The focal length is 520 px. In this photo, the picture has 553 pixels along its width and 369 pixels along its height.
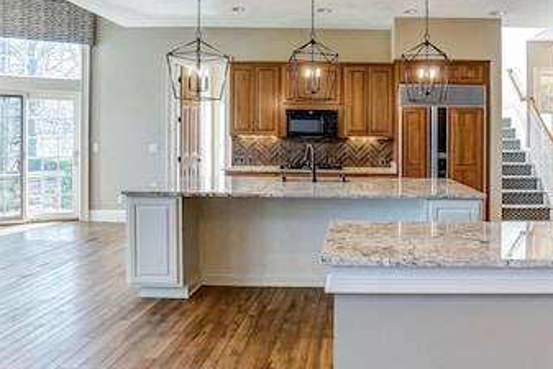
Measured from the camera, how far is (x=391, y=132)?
7.29 meters

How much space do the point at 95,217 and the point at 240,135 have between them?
2.69 m

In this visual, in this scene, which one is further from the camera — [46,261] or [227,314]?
[46,261]

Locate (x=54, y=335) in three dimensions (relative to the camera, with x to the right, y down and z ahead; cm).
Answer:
(-140, 97, 370)

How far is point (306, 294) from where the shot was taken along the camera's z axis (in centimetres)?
433

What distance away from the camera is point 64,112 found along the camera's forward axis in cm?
865

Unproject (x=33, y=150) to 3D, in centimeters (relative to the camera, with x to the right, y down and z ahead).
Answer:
(-357, -54, 857)

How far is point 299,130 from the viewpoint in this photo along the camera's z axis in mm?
7465

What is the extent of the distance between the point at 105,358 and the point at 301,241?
1811 mm

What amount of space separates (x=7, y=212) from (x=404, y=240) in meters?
7.78

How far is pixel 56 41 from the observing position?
8324mm

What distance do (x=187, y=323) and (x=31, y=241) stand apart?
3975 mm

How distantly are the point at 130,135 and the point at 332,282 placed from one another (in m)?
7.17

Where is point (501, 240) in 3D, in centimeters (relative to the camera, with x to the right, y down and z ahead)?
(92, 23, 200)

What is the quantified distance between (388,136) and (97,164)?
4.55 metres

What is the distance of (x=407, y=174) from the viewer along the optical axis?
261 inches

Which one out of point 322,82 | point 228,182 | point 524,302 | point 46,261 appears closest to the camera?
point 524,302

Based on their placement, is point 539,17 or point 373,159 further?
point 373,159

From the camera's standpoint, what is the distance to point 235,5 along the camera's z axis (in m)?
6.59

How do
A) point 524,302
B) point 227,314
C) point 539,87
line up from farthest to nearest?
1. point 539,87
2. point 227,314
3. point 524,302

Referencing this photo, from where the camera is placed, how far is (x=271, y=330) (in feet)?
11.7

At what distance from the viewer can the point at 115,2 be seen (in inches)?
269
